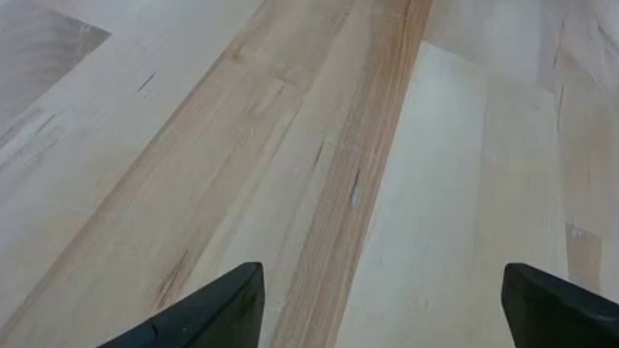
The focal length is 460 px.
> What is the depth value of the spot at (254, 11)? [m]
The depth is 0.258m.
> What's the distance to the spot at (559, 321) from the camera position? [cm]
About 7.8cm from the camera.
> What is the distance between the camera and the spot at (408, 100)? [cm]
About 24.3cm from the camera.
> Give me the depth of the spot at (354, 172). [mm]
Close to 203mm.
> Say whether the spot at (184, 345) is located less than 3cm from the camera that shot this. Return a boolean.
False
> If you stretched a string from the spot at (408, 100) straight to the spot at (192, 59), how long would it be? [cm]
Around 11.0cm, point to point.
